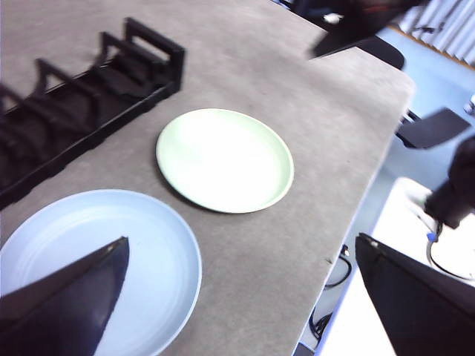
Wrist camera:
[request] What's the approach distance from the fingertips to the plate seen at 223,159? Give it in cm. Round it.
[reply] 38 cm.
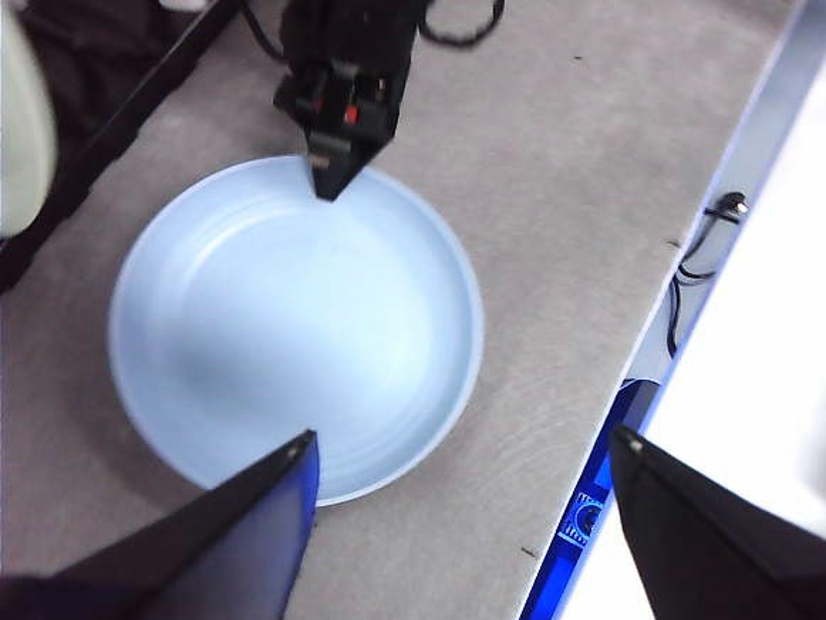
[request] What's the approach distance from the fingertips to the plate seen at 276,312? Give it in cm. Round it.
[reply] 25 cm.
